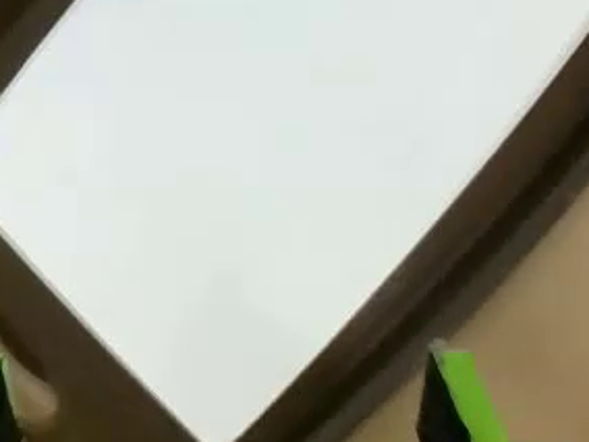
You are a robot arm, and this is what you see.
**Question:** Checking: how far is pixel (581, 409) from my camera right now? [inches]
**Answer:** around 13.1 inches

**Question:** What distance separates pixel (424, 320) from pixel (577, 316)? [inches]
**Answer:** around 2.9 inches

**Question:** Looking at this photo, what's the depth of pixel (148, 314)? [inches]
**Answer:** around 14.5 inches

